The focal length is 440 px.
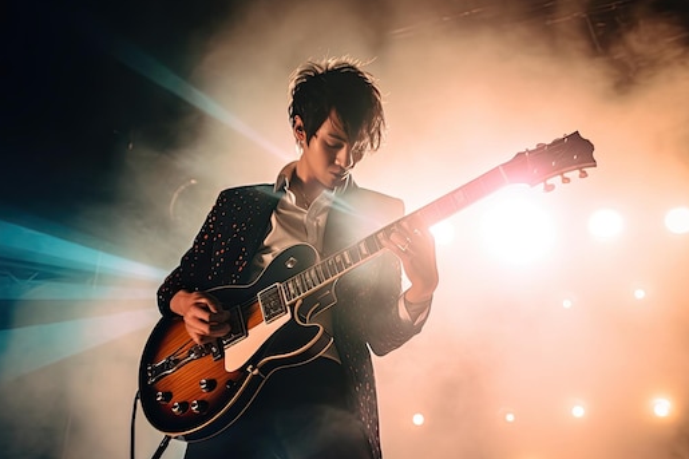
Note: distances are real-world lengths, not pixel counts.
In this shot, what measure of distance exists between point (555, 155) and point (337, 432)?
4.72ft

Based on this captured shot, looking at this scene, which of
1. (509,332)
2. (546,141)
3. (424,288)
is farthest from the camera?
(509,332)

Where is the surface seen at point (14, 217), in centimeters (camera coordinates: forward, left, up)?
(381, 279, 10)

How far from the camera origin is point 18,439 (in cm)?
360

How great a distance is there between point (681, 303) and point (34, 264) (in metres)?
5.67

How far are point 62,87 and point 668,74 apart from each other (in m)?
5.01

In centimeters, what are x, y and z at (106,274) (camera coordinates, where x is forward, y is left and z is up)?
(407, 217, -42)

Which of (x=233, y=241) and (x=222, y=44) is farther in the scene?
(x=222, y=44)

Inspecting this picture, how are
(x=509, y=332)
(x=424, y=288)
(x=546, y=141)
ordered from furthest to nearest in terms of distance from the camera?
(x=509, y=332) > (x=546, y=141) > (x=424, y=288)

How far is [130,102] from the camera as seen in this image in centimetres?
416

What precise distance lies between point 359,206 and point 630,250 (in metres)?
3.03

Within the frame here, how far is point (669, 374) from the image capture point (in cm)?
391

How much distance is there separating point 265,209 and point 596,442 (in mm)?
4205

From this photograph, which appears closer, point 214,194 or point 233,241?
point 233,241

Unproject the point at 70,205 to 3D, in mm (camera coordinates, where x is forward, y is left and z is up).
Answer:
(4045, 2466, 210)

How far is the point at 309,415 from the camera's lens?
5.16 feet

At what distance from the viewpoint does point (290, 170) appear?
2302 millimetres

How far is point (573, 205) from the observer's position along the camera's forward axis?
3.81 metres

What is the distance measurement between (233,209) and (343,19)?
230 centimetres

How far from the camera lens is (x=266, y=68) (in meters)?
3.96

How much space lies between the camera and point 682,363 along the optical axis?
3.86m

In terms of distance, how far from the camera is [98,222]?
4110mm
